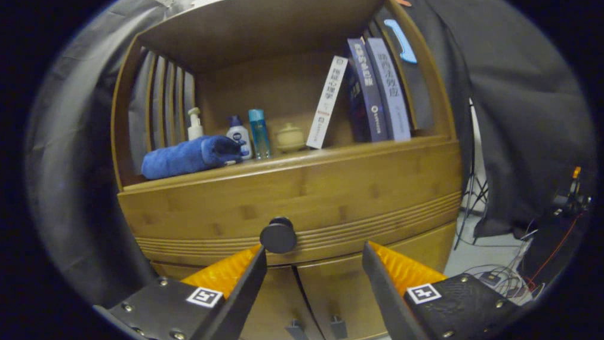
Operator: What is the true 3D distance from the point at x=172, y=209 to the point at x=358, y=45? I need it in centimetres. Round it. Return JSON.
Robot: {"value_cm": 48}
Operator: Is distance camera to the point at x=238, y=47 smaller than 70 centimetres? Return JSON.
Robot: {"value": true}
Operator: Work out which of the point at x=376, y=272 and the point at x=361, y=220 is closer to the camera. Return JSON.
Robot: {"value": "point at x=376, y=272"}
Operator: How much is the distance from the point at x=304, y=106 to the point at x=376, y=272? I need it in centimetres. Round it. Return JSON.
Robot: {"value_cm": 55}
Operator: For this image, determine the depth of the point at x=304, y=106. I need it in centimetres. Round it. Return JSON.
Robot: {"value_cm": 56}
